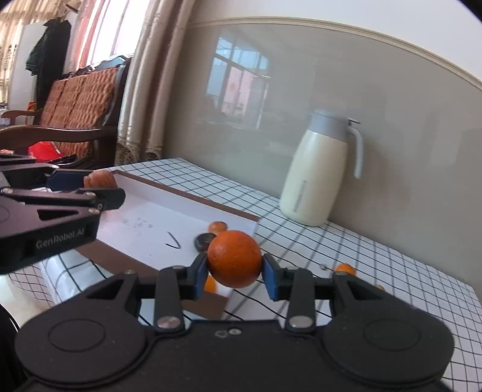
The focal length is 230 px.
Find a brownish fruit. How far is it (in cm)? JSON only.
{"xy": [233, 253], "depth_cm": 13.2}
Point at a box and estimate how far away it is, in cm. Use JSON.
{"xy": [148, 236], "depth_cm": 34.5}
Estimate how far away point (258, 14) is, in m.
0.56
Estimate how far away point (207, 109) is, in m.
0.73
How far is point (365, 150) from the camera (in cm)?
51.0
